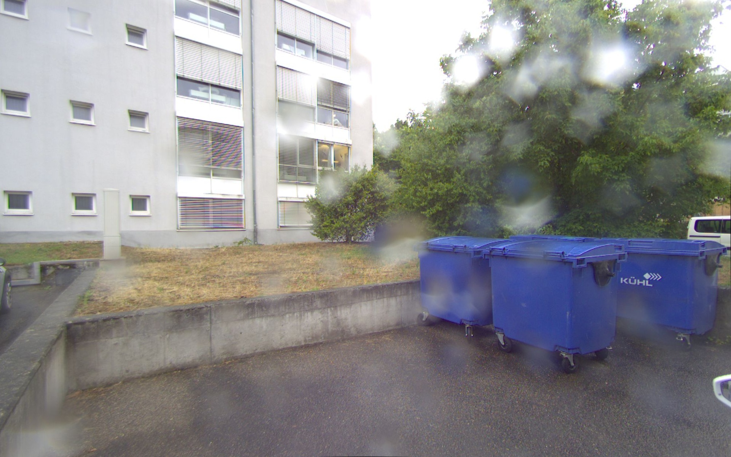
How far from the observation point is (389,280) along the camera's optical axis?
5646 mm

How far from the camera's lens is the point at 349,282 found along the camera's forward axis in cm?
585

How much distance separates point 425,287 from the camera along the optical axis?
220 inches

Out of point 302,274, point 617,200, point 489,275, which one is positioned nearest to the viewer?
point 489,275

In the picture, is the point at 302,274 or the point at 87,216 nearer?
the point at 302,274

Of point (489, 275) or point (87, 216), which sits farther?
point (87, 216)

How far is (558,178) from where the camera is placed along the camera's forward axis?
947 centimetres

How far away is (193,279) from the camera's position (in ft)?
19.7

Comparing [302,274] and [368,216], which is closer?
[302,274]

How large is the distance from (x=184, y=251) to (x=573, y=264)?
1021 centimetres

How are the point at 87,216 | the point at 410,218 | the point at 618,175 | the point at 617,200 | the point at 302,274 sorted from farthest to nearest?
the point at 87,216, the point at 410,218, the point at 617,200, the point at 618,175, the point at 302,274

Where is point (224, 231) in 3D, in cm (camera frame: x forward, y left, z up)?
(1624, 623, -3)

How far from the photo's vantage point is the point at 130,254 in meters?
9.81

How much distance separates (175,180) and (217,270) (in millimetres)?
9743

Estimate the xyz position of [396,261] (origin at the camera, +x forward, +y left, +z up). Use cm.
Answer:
(833, -62, -65)

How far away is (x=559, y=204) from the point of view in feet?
33.9

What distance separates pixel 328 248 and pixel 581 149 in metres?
7.59

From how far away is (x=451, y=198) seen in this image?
32.7 feet

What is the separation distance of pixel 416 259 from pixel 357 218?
8878 mm

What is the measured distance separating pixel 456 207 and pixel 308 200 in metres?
6.53

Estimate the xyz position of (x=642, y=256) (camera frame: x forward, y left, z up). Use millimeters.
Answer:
(4816, -3528, -307)

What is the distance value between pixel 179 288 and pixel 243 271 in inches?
62.1

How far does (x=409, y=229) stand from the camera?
12.0m
